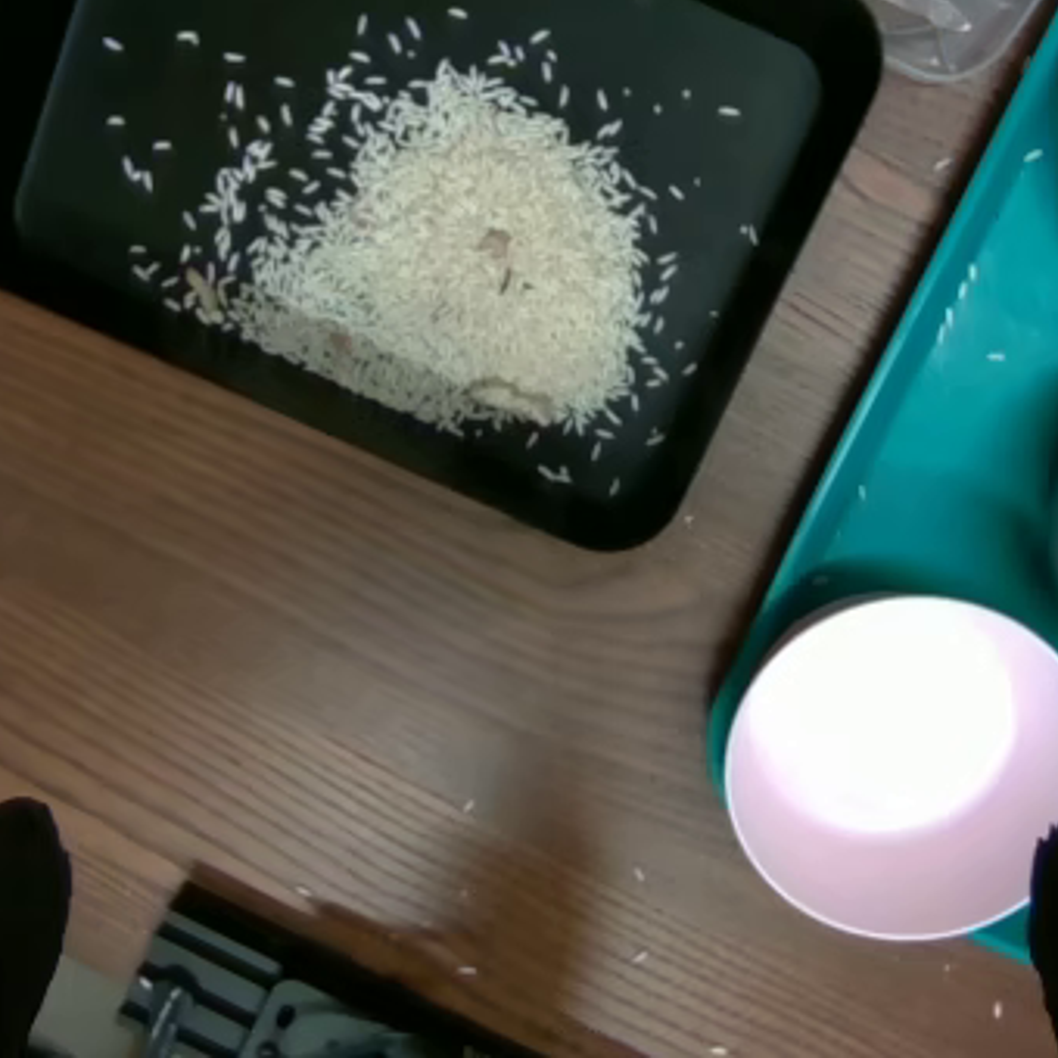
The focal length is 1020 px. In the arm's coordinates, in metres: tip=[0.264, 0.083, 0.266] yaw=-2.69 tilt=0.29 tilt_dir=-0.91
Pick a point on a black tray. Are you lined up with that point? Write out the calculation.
Black tray: at (742, 14)
Spot straight below the gripper: (598, 468)
Error right in the picture ≈ 0.044 m
Error up in the picture ≈ 0.150 m
Picture right, in the arm's axes = (cos(yaw), sin(yaw)) = (cos(-2.69), sin(-2.69)) = (-0.900, -0.436)
Picture up, in the arm's axes = (-sin(yaw), cos(yaw)) = (0.436, -0.900)
Move = error right * picture right + error up * picture up = 0.044 * (-0.900, -0.436) + 0.150 * (0.436, -0.900) = (0.026, -0.154) m
New position = tip + move = (0.264, 0.083) + (0.026, -0.154) = (0.290, -0.071) m
Length of the move = sqrt(0.026^2 + (-0.154)^2) = 0.156 m
Lined up (within 0.02 m)? 0.156 >= 0.02, so no
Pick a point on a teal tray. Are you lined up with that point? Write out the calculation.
Teal tray: at (1037, 331)
Spot straight below the gripper: (598, 468)
Error right in the picture ≈ 0.148 m
Error up in the picture ≈ 0.051 m
Picture right, in the arm's axes = (cos(yaw), sin(yaw)) = (cos(-2.69), sin(-2.69)) = (-0.900, -0.436)
Picture up, in the arm's axes = (-sin(yaw), cos(yaw)) = (0.436, -0.900)
Move = error right * picture right + error up * picture up = 0.148 * (-0.900, -0.436) + 0.051 * (0.436, -0.900) = (-0.111, -0.110) m
New position = tip + move = (0.264, 0.083) + (-0.111, -0.110) = (0.153, -0.027) m
Length of the move = sqrt((-0.111)^2 + (-0.110)^2) = 0.156 m
Lined up (within 0.02 m)? 0.156 >= 0.02, so no
